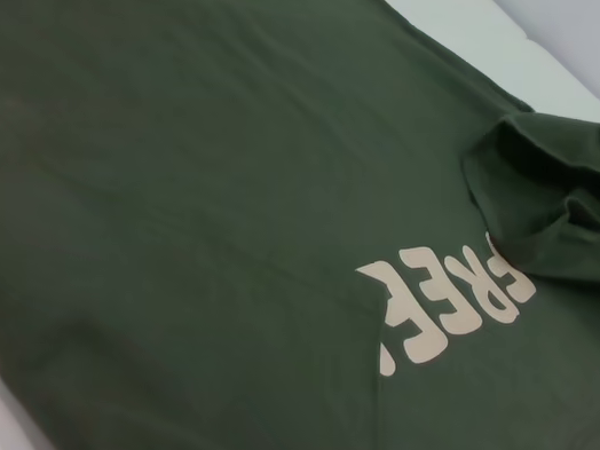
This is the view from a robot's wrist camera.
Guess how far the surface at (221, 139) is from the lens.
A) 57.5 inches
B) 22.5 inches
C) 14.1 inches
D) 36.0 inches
C
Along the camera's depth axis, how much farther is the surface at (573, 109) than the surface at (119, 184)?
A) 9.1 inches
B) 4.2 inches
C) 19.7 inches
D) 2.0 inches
C
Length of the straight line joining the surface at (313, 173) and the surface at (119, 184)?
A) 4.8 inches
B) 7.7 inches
A
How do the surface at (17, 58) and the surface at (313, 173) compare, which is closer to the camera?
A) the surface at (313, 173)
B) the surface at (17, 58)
B
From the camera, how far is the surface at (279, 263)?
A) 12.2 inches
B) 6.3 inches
A
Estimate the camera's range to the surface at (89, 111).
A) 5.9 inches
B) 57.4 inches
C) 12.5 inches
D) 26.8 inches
C
